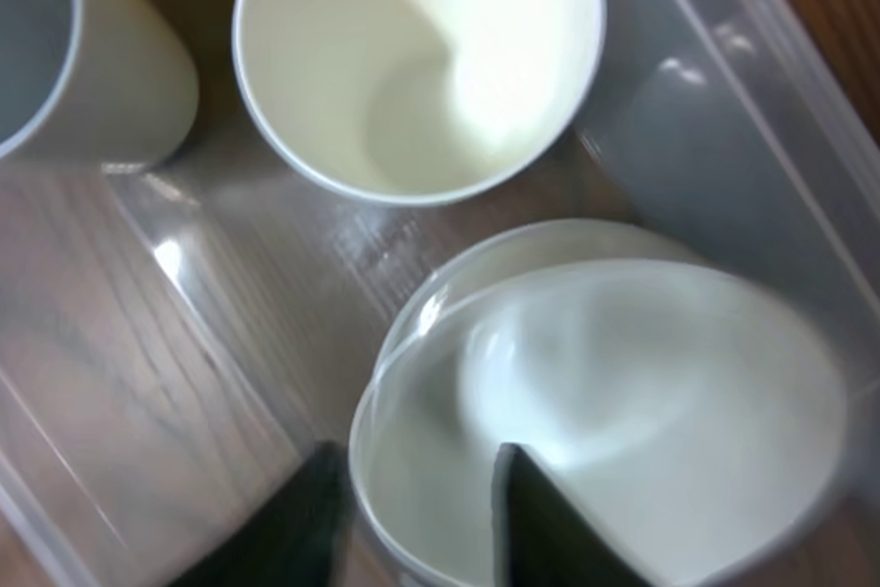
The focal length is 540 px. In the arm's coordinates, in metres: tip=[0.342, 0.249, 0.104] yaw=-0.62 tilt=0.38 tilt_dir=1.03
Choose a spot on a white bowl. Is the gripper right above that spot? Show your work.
White bowl: at (415, 88)
Spot straight below the gripper: (425, 363)
Offset right in the image: about -0.005 m
Offset up in the image: about 0.102 m
Image right, in the arm's axes = (cos(yaw), sin(yaw)) = (cos(-0.62), sin(-0.62)) = (0.814, -0.581)
Image up, in the arm's axes = (-sin(yaw), cos(yaw)) = (0.581, 0.814)
Move = offset right * image right + offset up * image up = -0.005 * (0.814, -0.581) + 0.102 * (0.581, 0.814) = (0.055, 0.086) m
Goal = tip + move = (0.342, 0.249) + (0.055, 0.086) = (0.397, 0.335) m
Length of the move = sqrt(0.055^2 + 0.086^2) = 0.102 m
Lined up (within 0.02 m)? 0.102 >= 0.02, so no
